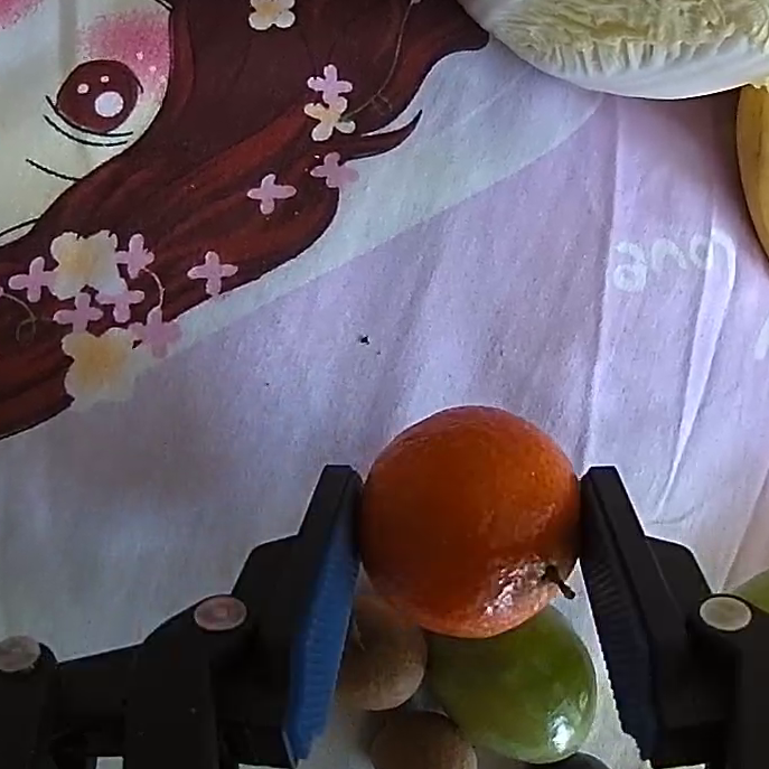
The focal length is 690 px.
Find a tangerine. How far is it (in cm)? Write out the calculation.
Pixel: (469, 503)
Edge pixels: (358, 522), (577, 522)
Size in pixels = 577 - 358 = 219 px
Actual size ~ 3.5 cm
Distance from the camera = focal length * actual size / size in pixels = 690 * 3.5 / 219 = 11.0 cm
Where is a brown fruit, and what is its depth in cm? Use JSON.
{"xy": [425, 761], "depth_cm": 12.8}
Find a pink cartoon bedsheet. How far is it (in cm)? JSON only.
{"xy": [53, 159], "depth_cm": 13.2}
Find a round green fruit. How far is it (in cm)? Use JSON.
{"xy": [519, 690], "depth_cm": 12.9}
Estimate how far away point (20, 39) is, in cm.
13.0
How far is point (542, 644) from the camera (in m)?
0.14
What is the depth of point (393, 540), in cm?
10.3
